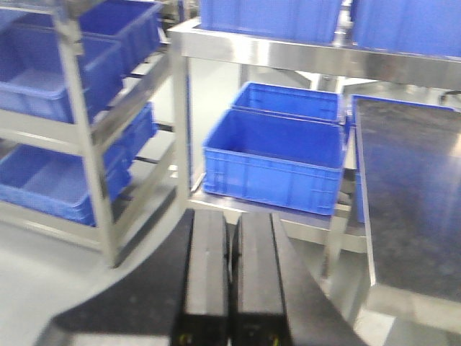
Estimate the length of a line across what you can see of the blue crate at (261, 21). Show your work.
Real size ≈ 30.3 cm
Endpoints: (202, 21), (336, 21)
Size in the image = 336 - 202 = 134 px
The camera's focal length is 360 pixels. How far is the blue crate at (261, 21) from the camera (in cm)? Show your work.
Distance = focal length × real size / size in the image = 360 × 30.3 / 134 = 81.4 cm
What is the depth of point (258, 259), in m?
0.09
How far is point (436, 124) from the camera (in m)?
0.67
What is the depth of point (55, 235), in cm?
135.8
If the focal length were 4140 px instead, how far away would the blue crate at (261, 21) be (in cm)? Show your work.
Distance = focal length × real size / size in the image = 4140 × 30.3 / 134 = 936.1 cm
